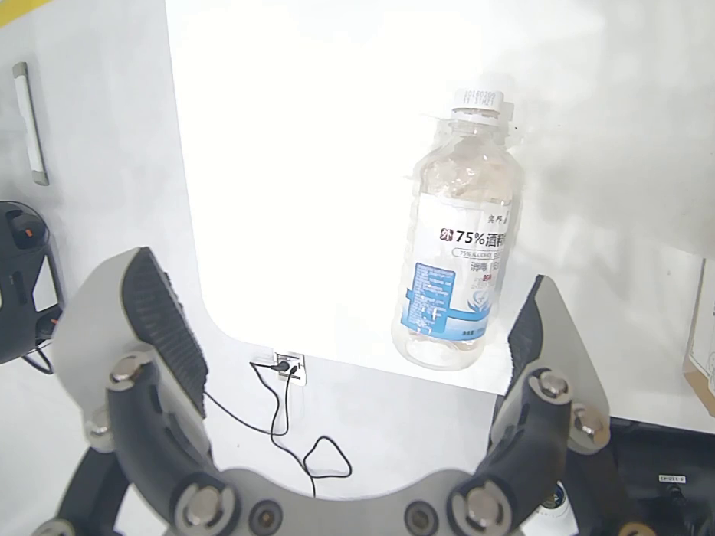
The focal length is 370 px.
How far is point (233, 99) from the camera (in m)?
0.325
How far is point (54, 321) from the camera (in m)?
1.571
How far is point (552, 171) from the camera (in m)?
0.242
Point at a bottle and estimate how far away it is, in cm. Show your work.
Position in the image: (456, 242)
Edges: (441, 370), (482, 91)
Span in the image = √((482 − 441)² + (370 − 91)²) = 282 px
Physical span ≈ 17.7 cm
Distance = focal length × physical span / span in the image = 370 × 17.7 / 282 = 23.2 cm
